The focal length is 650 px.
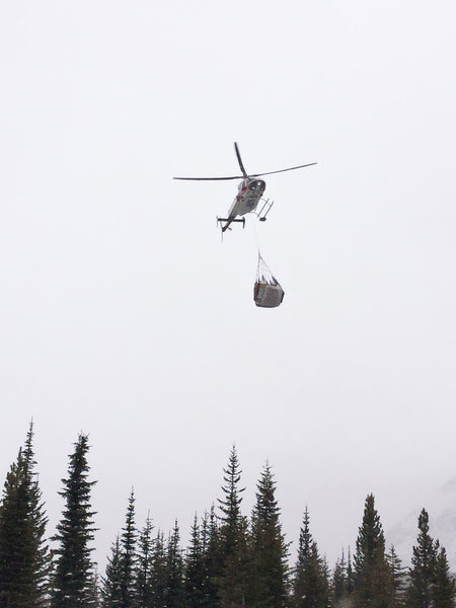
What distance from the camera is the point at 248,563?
49.1m

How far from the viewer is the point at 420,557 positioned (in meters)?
75.7

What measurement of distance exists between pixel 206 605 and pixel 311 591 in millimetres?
9827

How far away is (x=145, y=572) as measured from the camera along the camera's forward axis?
236 ft

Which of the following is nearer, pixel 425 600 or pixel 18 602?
pixel 18 602

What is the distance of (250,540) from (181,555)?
26.0m

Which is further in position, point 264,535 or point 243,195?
point 264,535

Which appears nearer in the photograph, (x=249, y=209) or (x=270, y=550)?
(x=249, y=209)

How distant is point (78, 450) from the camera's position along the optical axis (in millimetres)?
49094

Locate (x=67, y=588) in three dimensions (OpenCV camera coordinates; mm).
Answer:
(-11719, 20739, 47781)

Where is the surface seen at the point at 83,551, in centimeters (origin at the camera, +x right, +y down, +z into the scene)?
(-1070, 1836, 4853)

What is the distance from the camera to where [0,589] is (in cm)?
4016

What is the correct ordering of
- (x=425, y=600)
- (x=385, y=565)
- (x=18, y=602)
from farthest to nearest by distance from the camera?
(x=425, y=600)
(x=385, y=565)
(x=18, y=602)

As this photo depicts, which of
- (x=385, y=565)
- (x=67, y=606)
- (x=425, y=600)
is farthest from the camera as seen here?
(x=425, y=600)

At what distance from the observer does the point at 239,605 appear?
48594 mm

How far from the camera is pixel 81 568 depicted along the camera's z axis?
4806 centimetres

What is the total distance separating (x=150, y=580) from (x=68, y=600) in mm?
24975

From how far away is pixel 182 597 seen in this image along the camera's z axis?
211 feet

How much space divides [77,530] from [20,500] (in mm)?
7973

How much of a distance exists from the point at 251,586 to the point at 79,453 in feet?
52.8

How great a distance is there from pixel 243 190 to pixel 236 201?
2.92 ft

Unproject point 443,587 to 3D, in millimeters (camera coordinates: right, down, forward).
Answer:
(20500, 26963, 62344)

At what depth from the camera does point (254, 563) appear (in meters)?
48.7
